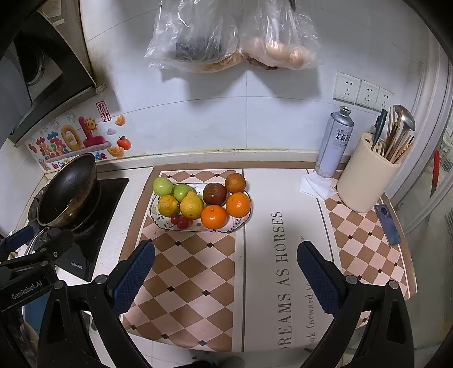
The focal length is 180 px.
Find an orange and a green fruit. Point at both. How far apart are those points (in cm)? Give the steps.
Orange: pixel (238, 205), depth ≈ 41.6 cm
Green fruit: pixel (162, 187), depth ≈ 45.9 cm
Gap across the image ≈ 20.6 cm
Depth gap = 45.9 - 41.6 = 4.3 cm
Distance = √(gap across the image² + depth gap²) = √(20.6² + 4.3²) = 21.0 cm
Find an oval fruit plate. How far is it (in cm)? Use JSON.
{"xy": [162, 221], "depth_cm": 45.0}
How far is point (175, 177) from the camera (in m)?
0.578
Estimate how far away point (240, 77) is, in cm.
38.6
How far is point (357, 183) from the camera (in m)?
0.386
